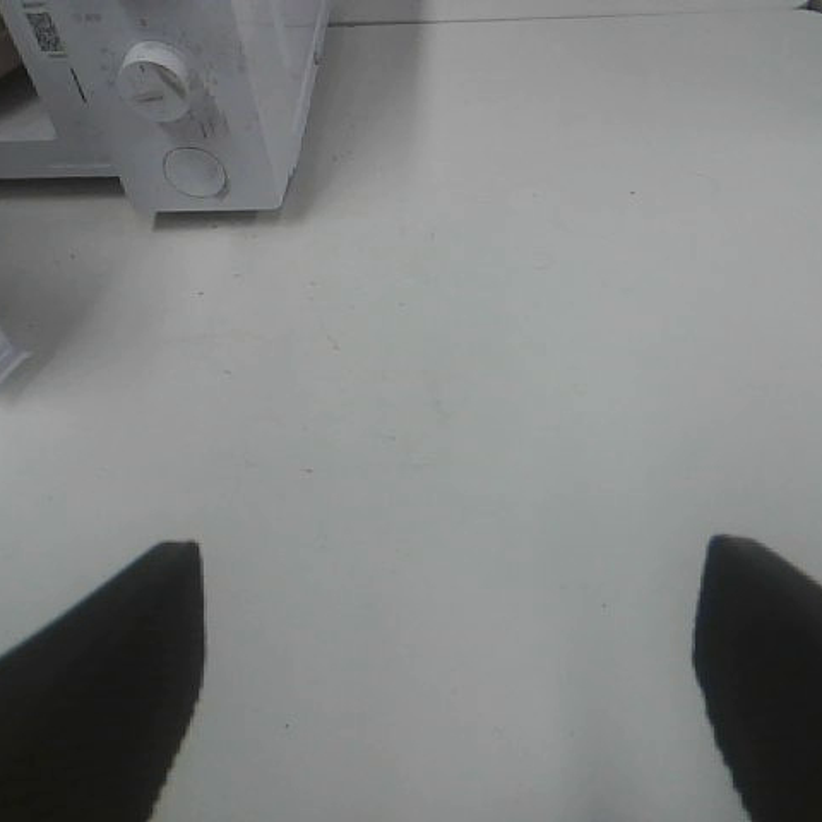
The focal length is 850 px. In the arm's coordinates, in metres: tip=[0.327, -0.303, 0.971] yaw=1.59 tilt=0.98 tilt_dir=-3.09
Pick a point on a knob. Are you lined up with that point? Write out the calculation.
Knob: at (154, 77)
Going straight down, the gripper lands: below the picture
Gap right in the picture ≈ -0.149 m
Gap up in the picture ≈ 0.333 m
Picture right, in the arm's axes = (cos(yaw), sin(yaw)) = (cos(1.59), sin(1.59)) = (-0.019, 1.000)
Picture up, in the arm's axes = (-sin(yaw), cos(yaw)) = (-1.000, -0.019)
Move = gap right · picture right + gap up · picture up = -0.149 · (-0.019, 1.000) + 0.333 · (-1.000, -0.019) = (-0.330, -0.155) m
Goal = tip + move = (0.327, -0.303) + (-0.330, -0.155) = (-0.003, -0.458) m
Distance to move = √((-0.330)² + (-0.155)²) = 0.365 m
Lined up (within 0.02 m)? 0.365 ≥ 0.02, so no
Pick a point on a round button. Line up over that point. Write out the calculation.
Round button: at (194, 170)
Going straight down, the gripper lands: below the picture
Gap right in the picture ≈ -0.150 m
Gap up in the picture ≈ 0.345 m
Picture right, in the arm's axes = (cos(yaw), sin(yaw)) = (cos(1.59), sin(1.59)) = (-0.019, 1.000)
Picture up, in the arm's axes = (-sin(yaw), cos(yaw)) = (-1.000, -0.019)
Move = gap right · picture right + gap up · picture up = -0.150 · (-0.019, 1.000) + 0.345 · (-1.000, -0.019) = (-0.342, -0.157) m
Goal = tip + move = (0.327, -0.303) + (-0.342, -0.157) = (-0.015, -0.460) m
Distance to move = √((-0.342)² + (-0.157)²) = 0.376 m
Lined up before moving (within 0.02 m)? 0.376 ≥ 0.02, so no
